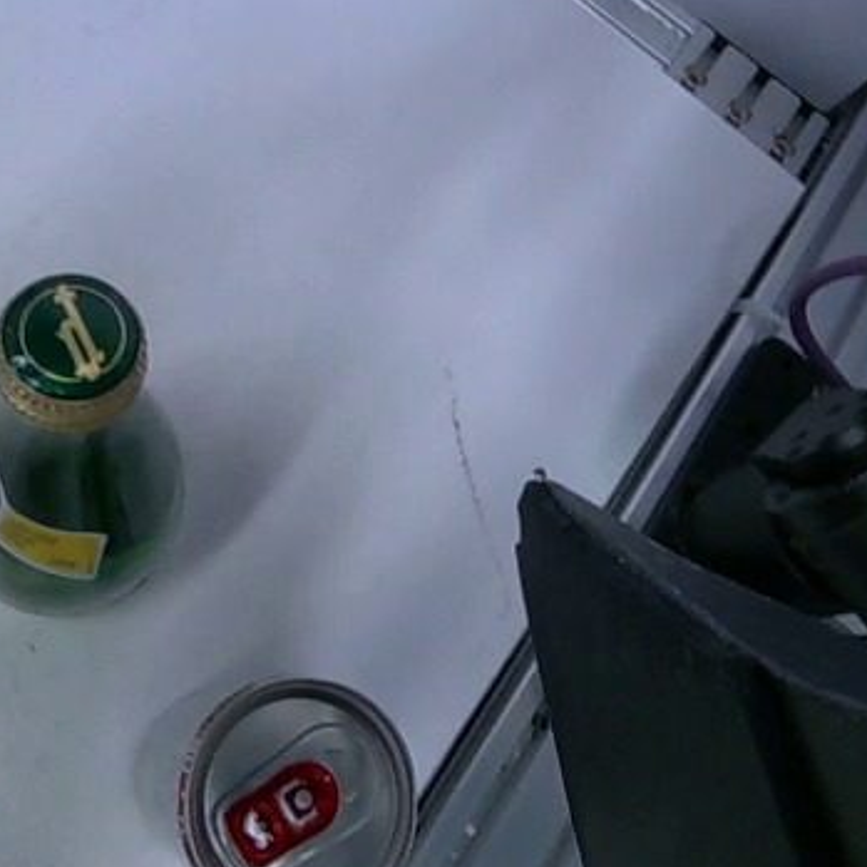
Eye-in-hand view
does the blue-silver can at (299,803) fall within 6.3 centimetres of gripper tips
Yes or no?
no
